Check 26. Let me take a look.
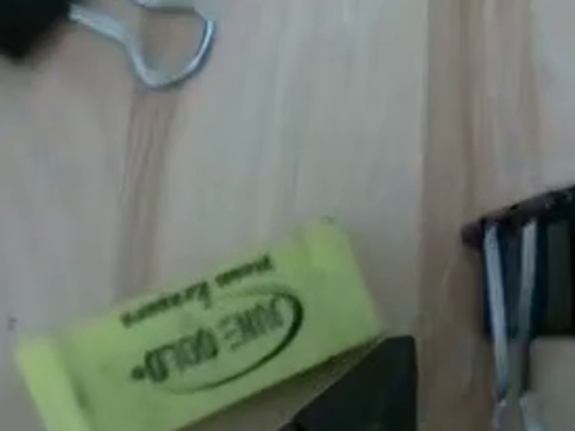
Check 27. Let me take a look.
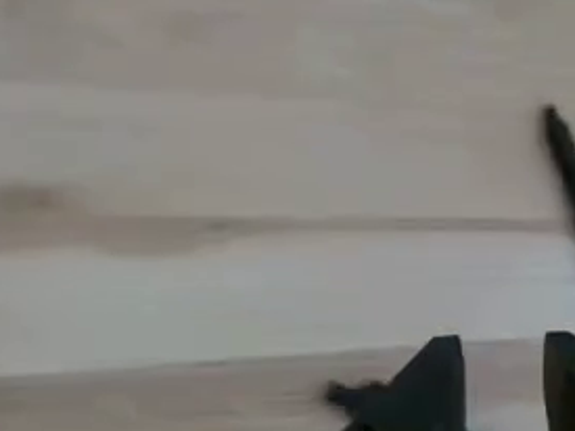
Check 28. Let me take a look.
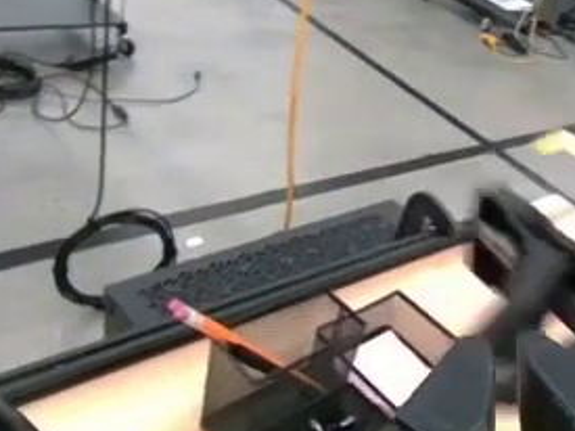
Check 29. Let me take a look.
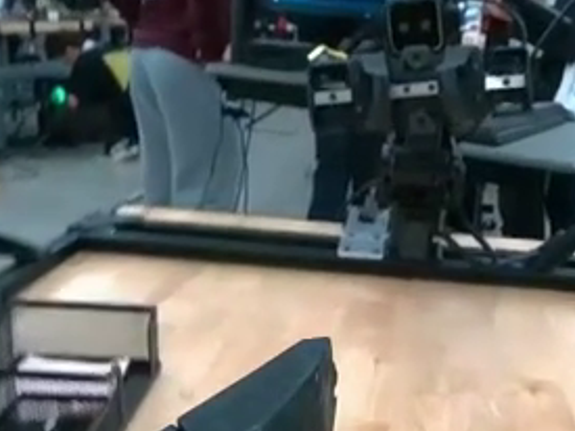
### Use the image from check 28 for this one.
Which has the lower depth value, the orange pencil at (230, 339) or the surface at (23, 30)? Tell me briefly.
Closer: the orange pencil at (230, 339)

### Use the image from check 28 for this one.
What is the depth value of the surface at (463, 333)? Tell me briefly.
0.657 m.

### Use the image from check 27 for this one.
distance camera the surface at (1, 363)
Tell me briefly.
I'd estimate 0.211 m.

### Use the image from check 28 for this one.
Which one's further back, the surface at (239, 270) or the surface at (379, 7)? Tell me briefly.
The surface at (379, 7) is further.

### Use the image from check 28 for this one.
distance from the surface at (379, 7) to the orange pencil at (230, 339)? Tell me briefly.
4.099 m

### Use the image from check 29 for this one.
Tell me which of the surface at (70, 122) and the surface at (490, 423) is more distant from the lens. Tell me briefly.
Probably the surface at (70, 122).

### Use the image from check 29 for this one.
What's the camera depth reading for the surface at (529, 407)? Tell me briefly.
Depth: 0.489 m.

